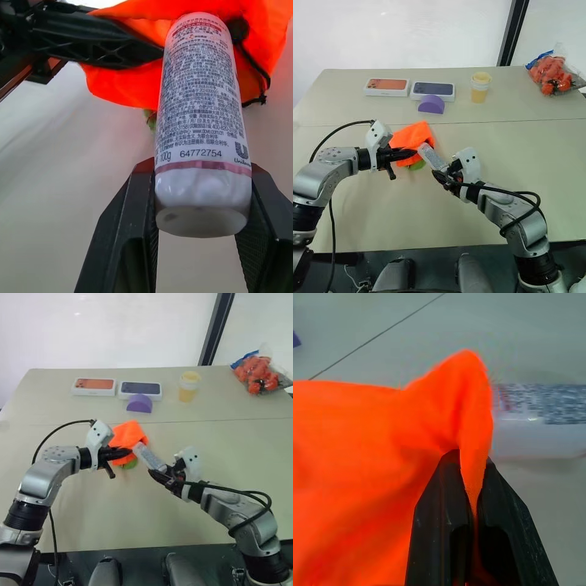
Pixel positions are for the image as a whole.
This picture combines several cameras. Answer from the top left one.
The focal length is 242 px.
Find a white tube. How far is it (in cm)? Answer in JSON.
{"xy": [201, 116], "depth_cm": 7.3}
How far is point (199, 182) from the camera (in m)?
0.063
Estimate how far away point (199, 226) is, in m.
0.070
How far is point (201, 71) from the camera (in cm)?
8.7
